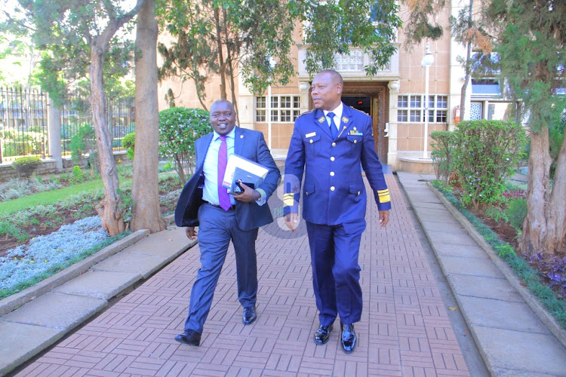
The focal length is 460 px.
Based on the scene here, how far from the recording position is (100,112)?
6.61 metres

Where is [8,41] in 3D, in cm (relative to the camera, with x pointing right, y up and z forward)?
(-449, 241, 752)

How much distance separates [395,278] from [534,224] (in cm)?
186

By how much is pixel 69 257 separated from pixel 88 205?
2.84 m

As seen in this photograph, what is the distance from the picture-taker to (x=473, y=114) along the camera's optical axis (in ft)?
59.5

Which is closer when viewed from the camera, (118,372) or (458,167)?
(118,372)

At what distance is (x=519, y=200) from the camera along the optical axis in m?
6.52

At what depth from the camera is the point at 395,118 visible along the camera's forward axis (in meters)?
17.6

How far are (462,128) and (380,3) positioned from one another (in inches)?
117

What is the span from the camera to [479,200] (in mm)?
8766

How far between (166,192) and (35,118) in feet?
16.3

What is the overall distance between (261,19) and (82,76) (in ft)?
17.8

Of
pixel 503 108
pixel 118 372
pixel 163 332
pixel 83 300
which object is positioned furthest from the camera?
pixel 503 108

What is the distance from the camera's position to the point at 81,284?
511 cm

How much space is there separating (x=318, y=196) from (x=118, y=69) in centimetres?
465

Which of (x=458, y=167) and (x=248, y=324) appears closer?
(x=248, y=324)

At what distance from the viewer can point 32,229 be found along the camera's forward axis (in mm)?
7020

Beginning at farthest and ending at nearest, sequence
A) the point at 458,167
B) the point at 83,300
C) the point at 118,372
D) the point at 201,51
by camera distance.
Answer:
1. the point at 201,51
2. the point at 458,167
3. the point at 83,300
4. the point at 118,372

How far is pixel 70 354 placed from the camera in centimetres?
366

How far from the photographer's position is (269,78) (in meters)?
15.2

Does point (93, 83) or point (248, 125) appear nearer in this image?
point (93, 83)

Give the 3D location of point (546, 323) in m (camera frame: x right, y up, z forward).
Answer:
(2.28, -1.17, 3.99)

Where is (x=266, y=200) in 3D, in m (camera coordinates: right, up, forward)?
(-0.14, -0.11, 3.88)
